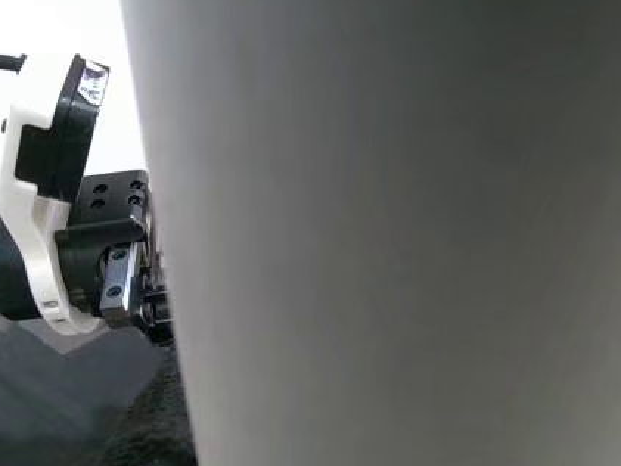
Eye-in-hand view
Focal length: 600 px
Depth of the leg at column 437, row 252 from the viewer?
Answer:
1.7 inches.
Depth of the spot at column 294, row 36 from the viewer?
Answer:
1.6 inches.
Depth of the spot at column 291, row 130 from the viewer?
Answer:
1.7 inches.
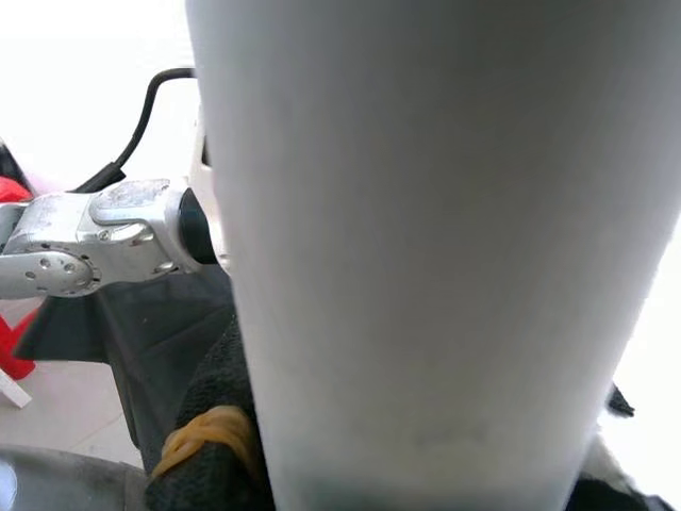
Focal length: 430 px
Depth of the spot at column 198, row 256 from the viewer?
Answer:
9.4 inches.
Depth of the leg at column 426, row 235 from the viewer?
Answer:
1.7 inches.
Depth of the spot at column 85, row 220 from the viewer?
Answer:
9.3 inches.
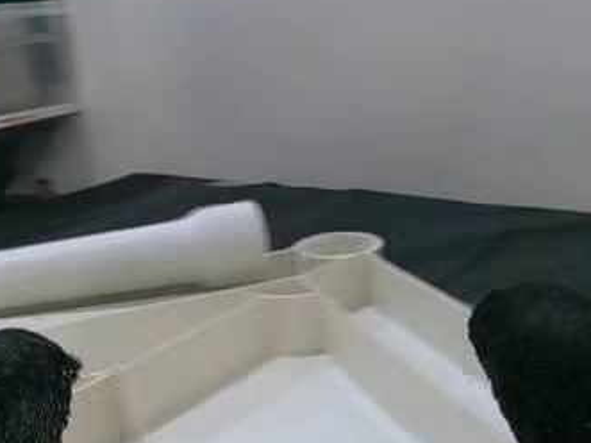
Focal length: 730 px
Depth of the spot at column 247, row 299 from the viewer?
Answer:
15.8 inches.
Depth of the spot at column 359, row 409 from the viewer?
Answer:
12.9 inches.
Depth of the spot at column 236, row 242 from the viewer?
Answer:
17.2 inches.
